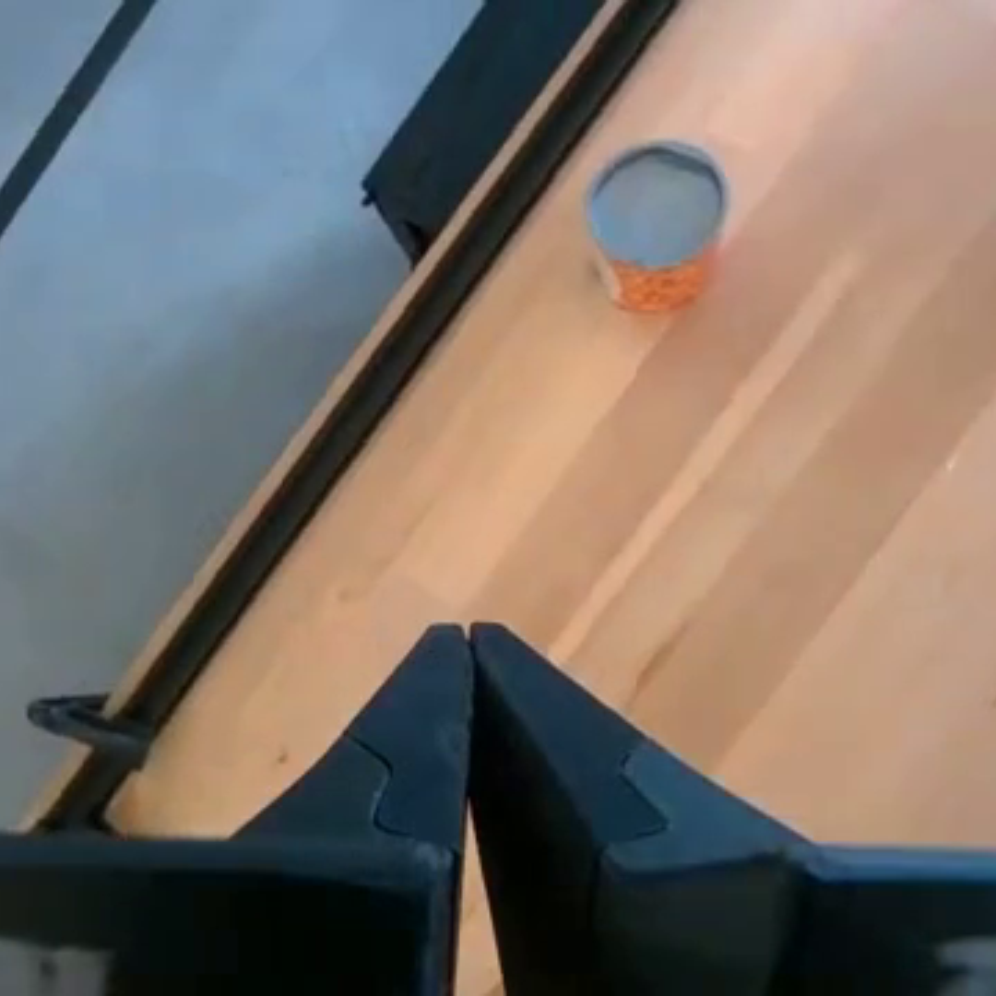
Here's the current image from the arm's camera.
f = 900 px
Question: width of the orange can? [cm] Number only.
Answer: 5.9

Question: please estimate depth for the orange can
[cm] Number only.
Answer: 42.0

